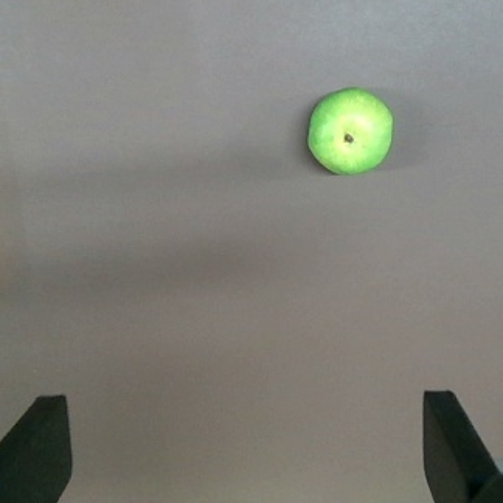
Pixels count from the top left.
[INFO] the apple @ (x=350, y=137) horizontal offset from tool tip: right 3 inches
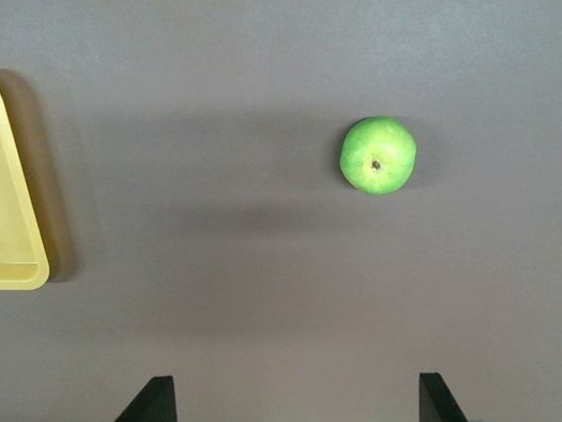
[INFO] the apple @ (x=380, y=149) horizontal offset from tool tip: right 3 inches
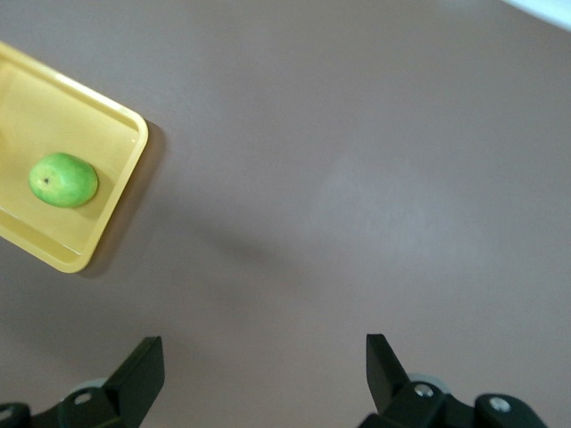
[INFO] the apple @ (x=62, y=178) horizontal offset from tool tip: left 12 inches
